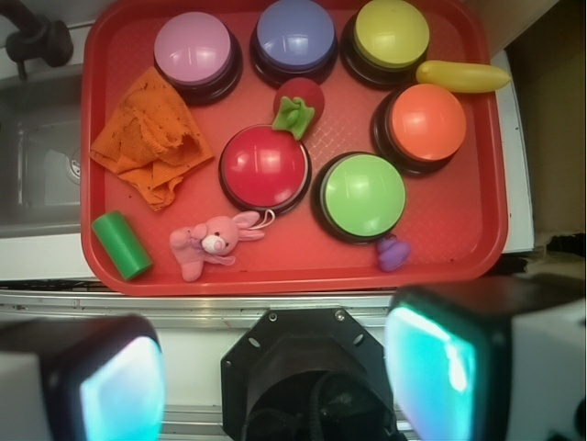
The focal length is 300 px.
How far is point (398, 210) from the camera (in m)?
0.268
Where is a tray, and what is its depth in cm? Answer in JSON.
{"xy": [477, 184], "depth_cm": 29.7}
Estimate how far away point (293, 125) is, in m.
0.244
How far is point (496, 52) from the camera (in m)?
0.302
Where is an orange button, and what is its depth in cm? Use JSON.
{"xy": [426, 124], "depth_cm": 26.5}
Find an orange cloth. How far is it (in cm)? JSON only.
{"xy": [148, 138], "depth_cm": 23.9}
